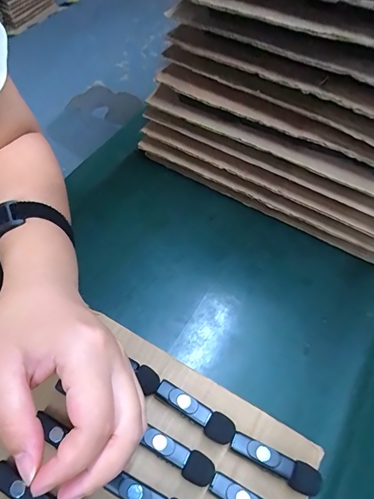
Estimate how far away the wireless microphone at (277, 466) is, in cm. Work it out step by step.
Edge pixels: (233, 436), (320, 488)
Actual size parallel to the image plane ~ 7.4 cm
Apparent size = sqrt((320 - 233)**2 + (488 - 436)**2) = 101 px
Focal length ~ 330 px
Depth = focal length * actual size / apparent size = 330 * 7.4 / 101 = 24.2 cm
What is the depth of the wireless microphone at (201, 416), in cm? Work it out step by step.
Edge pixels: (156, 390), (234, 436)
Actual size parallel to the image plane ~ 7.0 cm
Apparent size = sqrt((234 - 156)**2 + (436 - 390)**2) = 91 px
Depth = focal length * actual size / apparent size = 330 * 7.0 / 91 = 25.4 cm
